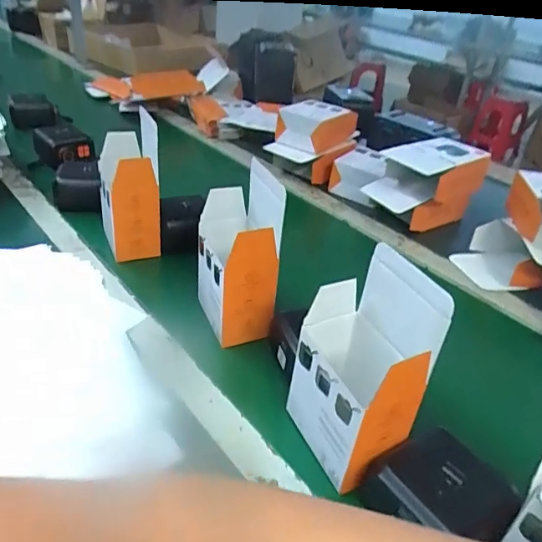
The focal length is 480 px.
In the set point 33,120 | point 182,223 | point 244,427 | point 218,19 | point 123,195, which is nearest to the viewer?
point 244,427

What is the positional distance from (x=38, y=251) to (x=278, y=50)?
71.1 cm

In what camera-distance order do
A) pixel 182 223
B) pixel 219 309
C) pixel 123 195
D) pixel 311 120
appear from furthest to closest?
pixel 311 120 → pixel 182 223 → pixel 123 195 → pixel 219 309

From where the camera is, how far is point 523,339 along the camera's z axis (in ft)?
2.723

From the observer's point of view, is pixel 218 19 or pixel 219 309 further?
pixel 218 19

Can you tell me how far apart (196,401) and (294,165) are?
594mm

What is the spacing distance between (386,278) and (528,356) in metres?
0.583

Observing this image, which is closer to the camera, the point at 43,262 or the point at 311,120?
the point at 43,262

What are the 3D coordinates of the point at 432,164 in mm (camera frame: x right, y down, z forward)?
(246, -162, 733)

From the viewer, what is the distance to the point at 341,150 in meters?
0.915

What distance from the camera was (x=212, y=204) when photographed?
550mm

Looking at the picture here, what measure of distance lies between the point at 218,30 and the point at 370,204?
187.6cm

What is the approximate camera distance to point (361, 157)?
2.995 ft

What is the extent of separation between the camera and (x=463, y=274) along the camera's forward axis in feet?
2.399

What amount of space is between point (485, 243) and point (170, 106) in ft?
2.815

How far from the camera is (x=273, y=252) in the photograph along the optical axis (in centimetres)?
49.7

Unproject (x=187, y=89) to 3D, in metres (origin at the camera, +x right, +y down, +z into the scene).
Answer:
(-0.209, -0.457, 1.212)

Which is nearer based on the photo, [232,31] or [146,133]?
[146,133]

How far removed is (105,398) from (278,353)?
0.247 metres

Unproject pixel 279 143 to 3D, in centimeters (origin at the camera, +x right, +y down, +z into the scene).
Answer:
(1.7, -25.1, 94.9)

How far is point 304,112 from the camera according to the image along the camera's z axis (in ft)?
2.995

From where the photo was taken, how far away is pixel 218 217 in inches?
22.41

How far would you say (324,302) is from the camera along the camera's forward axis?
0.419 metres
